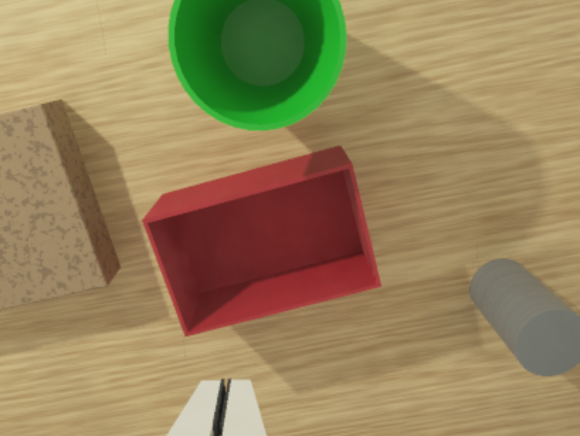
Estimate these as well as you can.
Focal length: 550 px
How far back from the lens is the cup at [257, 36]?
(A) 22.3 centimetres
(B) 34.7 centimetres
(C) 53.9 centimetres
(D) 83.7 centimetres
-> (B)
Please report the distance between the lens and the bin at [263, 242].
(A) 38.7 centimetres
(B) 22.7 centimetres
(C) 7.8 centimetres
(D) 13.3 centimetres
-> (A)
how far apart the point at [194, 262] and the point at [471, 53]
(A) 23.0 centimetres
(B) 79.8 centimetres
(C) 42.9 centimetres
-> (A)
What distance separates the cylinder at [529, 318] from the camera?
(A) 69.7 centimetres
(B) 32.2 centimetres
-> (B)
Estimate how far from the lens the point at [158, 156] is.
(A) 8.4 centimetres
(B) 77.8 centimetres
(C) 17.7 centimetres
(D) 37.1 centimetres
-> (D)
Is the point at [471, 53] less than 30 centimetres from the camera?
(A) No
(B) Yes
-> (A)
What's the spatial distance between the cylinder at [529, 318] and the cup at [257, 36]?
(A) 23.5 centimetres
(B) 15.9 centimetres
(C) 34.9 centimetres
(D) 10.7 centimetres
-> (A)
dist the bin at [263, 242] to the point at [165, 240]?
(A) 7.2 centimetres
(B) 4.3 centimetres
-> (A)
